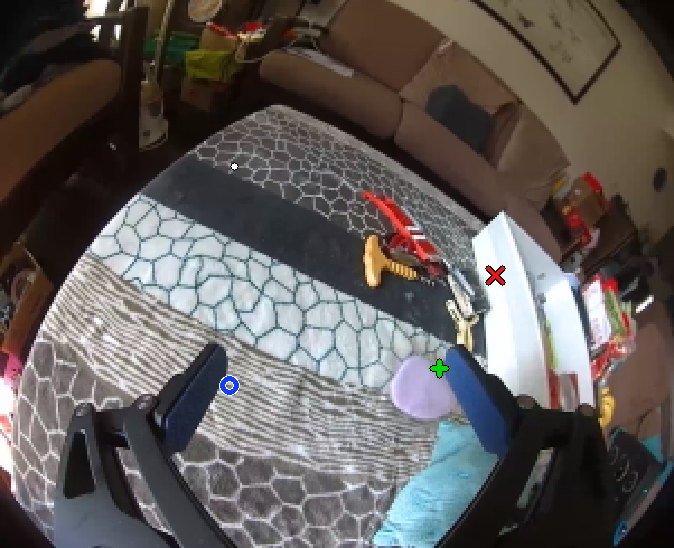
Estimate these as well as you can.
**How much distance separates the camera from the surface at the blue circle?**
7.0 in

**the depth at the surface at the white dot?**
12.0 in

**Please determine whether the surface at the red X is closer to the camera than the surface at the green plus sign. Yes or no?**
No

